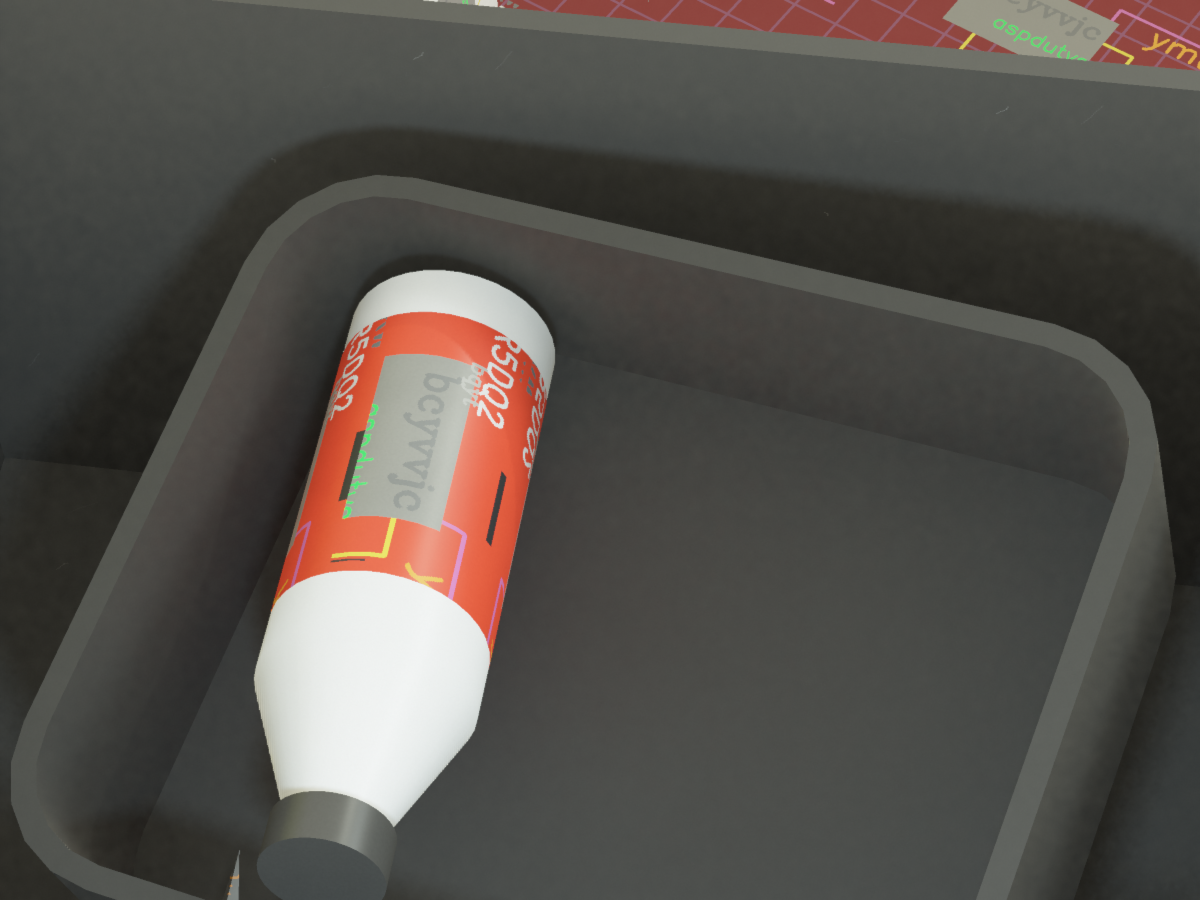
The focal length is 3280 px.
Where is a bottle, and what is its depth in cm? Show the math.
Location: (396, 572)
Opposite edges: (284, 566), (500, 614)
Size in the image = sqrt((500 - 284)**2 + (614 - 566)**2) = 221 px
Real size ~ 5.3 cm
Distance = focal length * real size / size in the image = 3280 * 5.3 / 221 = 78.7 cm
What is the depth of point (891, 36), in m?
2.380
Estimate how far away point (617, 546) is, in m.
0.848
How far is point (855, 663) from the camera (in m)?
0.818
